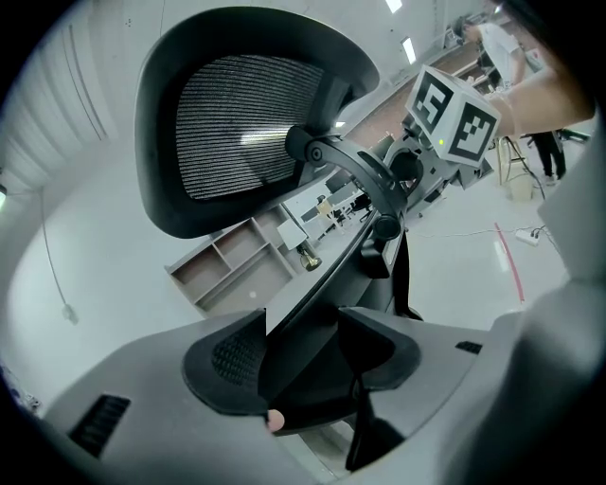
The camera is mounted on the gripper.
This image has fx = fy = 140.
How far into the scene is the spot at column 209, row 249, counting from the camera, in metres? 0.809 m.
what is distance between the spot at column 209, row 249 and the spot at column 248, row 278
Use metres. 0.325 m.
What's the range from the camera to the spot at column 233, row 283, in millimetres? 880 mm.
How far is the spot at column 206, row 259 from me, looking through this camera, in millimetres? 798 mm.
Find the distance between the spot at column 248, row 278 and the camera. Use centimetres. 94.1 cm.
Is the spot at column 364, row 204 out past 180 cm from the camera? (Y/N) Y.
